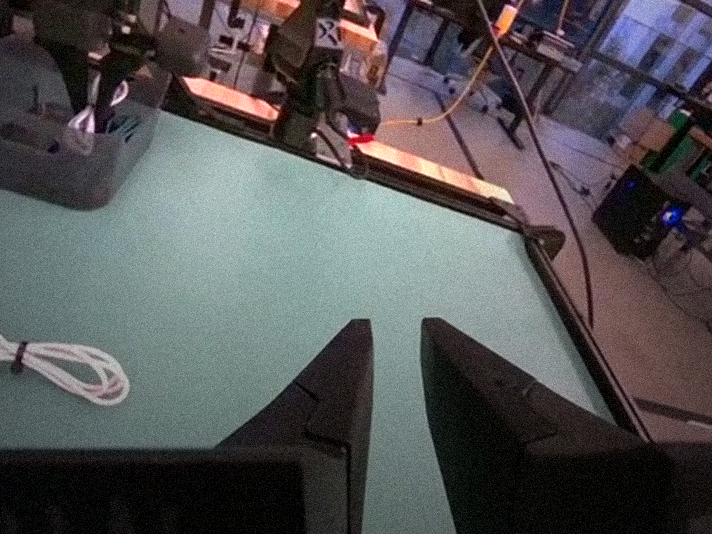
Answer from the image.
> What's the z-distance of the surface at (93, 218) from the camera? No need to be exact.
Approximately 431 mm.
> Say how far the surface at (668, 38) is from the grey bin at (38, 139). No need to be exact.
Approximately 5355 mm.
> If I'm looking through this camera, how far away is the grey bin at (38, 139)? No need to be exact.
Approximately 387 mm.
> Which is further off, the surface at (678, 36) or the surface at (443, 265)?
The surface at (678, 36).
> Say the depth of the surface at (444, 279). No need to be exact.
Approximately 566 mm.
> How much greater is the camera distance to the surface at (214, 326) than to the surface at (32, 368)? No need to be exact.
Approximately 82 mm.
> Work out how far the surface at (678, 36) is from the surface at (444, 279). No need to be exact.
Approximately 5122 mm.
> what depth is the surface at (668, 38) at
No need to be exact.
Approximately 4366 mm.
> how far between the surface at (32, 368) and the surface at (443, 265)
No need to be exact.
Approximately 418 mm.
